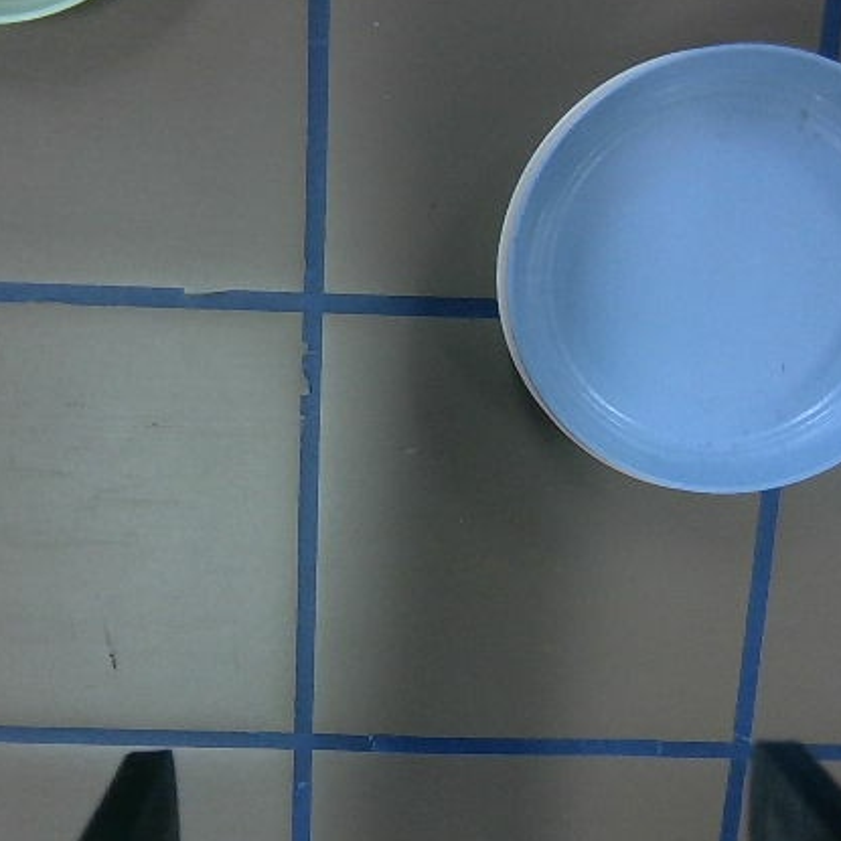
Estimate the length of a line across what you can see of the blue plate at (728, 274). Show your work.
Physical span ≈ 20.6 cm
Opposite edges: (730, 45), (730, 491)
Span in the image = 491 - 45 = 446 px
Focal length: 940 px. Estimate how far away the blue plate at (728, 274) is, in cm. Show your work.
Distance from the camera = focal length · physical span / span in the image = 940 · 20.6 / 446 = 43.4 cm
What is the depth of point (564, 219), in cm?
45.2
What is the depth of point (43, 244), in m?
0.46
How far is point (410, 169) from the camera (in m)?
0.46
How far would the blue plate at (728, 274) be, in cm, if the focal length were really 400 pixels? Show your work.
Distance from the camera = focal length · physical span / span in the image = 400 · 20.6 / 446 = 18.5 cm
